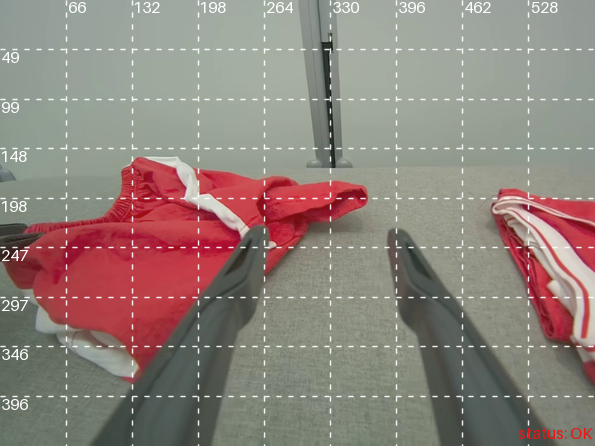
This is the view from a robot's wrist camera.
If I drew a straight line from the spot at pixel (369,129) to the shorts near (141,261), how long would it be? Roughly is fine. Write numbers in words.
Twenty-one inches

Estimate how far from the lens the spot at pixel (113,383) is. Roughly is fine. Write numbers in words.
Eight inches

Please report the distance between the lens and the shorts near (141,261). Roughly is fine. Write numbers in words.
Nine inches

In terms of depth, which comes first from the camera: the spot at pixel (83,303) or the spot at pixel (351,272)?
The spot at pixel (83,303)

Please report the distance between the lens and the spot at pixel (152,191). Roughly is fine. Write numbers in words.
Fourteen inches

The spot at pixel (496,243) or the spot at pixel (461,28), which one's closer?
The spot at pixel (496,243)

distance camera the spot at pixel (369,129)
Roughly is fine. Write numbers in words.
Twenty-five inches

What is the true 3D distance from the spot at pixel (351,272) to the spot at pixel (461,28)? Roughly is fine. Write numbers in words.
Twenty inches

